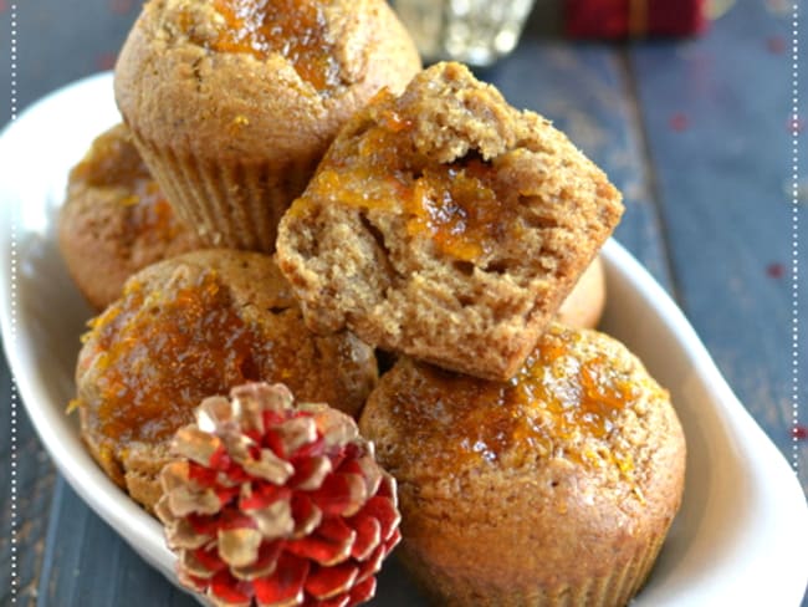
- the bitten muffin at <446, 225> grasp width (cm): 7
